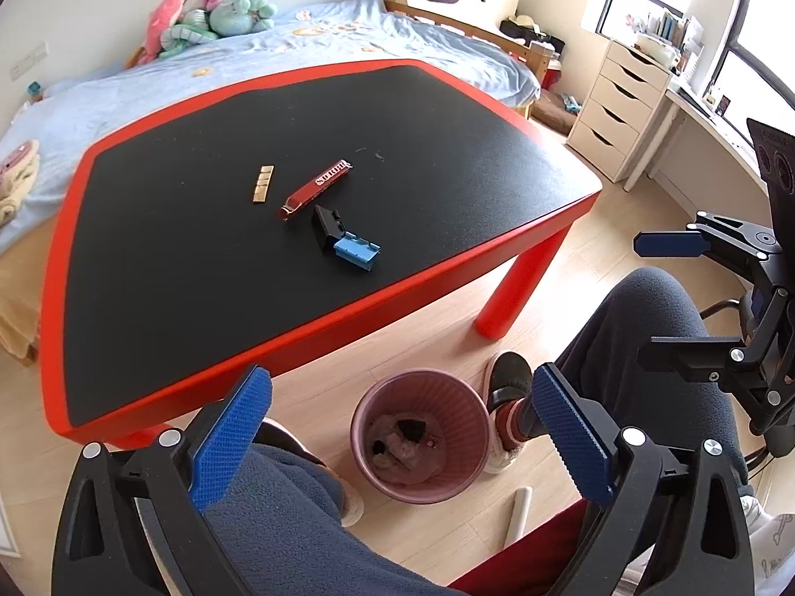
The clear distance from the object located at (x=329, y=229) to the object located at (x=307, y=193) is 0.6 in.
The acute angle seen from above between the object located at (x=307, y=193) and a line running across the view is 56 deg.
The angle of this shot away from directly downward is 32 deg.
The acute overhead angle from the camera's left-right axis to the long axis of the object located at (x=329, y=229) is 49 deg.
